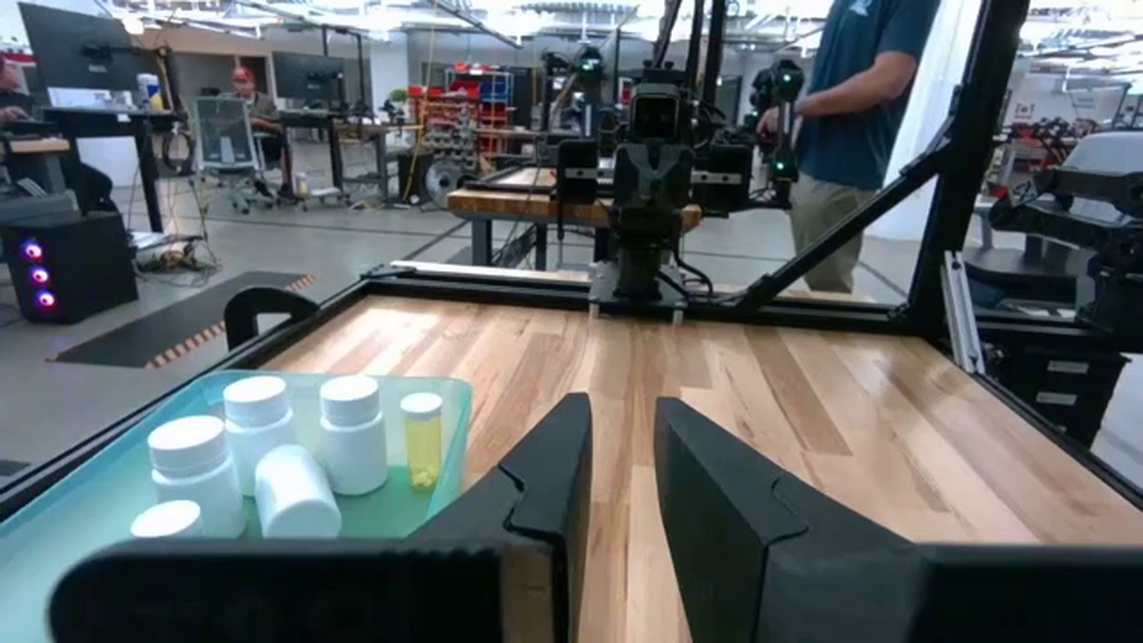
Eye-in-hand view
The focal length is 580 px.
The length of the pill bottle near <350, 454> is about 7.7 cm.
Side to side, the width of the pill bottle near <350, 454> is about 4.0 cm.
